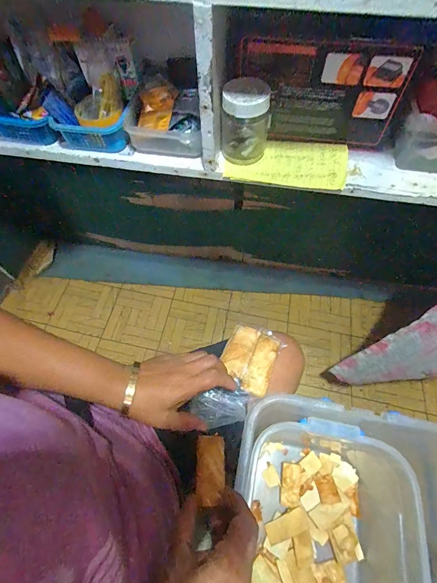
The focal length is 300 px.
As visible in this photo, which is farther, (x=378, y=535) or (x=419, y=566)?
(x=378, y=535)

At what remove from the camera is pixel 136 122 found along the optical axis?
20.36 inches

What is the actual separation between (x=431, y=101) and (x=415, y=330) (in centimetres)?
39.2

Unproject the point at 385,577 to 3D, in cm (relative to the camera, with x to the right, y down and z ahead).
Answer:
(29.2, 49.8, 52.2)

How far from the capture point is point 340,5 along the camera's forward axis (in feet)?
0.970

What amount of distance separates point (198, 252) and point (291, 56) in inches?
31.55

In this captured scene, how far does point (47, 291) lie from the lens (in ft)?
3.733

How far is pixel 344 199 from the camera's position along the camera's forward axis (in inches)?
39.54

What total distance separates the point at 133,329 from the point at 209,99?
80.7 centimetres

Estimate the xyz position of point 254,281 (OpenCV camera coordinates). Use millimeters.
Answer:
(145, -41, 1210)

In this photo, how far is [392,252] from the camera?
1.034m

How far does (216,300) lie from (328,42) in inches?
32.50

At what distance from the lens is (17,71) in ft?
1.838

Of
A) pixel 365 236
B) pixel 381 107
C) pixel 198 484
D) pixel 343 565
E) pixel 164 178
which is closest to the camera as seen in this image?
pixel 198 484

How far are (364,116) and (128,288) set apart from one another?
0.942 m

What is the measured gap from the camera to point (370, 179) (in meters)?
0.486

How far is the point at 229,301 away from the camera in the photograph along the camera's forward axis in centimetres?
112.0

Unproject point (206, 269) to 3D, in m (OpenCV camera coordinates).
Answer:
(-0.049, -0.088, 1.208)

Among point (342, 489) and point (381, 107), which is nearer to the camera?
point (381, 107)

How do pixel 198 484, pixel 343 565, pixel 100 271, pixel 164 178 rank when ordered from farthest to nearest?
pixel 100 271 > pixel 164 178 > pixel 343 565 > pixel 198 484

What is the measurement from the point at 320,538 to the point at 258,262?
84.4cm

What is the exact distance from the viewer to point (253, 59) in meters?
0.423

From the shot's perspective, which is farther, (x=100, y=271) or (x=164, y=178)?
(x=100, y=271)
